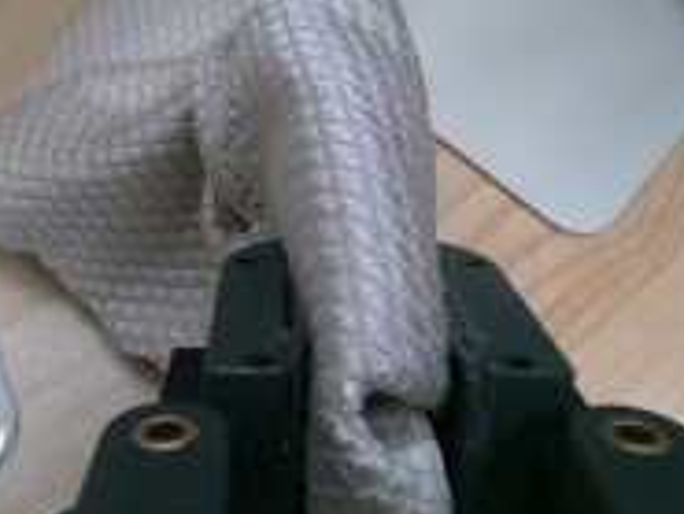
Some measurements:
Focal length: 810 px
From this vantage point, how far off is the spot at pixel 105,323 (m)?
0.133
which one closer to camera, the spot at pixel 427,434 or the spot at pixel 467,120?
spot at pixel 427,434
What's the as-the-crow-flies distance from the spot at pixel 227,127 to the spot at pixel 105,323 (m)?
0.049
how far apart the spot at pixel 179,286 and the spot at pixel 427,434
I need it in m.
0.055
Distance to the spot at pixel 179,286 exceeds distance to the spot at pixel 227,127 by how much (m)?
0.022
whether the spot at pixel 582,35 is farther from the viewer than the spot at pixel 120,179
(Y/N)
Y
